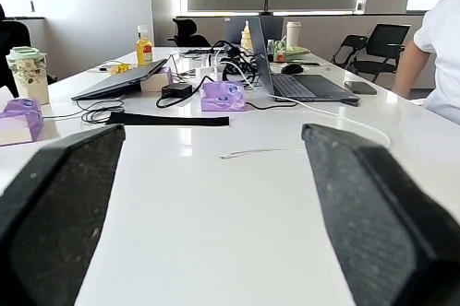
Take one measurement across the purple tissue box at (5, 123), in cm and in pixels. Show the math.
True size ≈ 6.8 cm
Endpoints: (3, 108), (9, 144)
Size in pixels = √((9 - 3)² + (144 - 108)²) = 36 px
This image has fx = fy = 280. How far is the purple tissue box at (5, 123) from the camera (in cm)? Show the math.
Depth = focal length · true size / size in pixels = 280 · 6.8 / 36 = 52.9 cm
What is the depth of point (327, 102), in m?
0.79
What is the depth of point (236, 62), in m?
0.88
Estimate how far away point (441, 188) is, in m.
0.40
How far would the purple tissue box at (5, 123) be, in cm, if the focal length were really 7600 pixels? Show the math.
Depth = focal length · true size / size in pixels = 7600 · 6.8 / 36 = 1435.6 cm
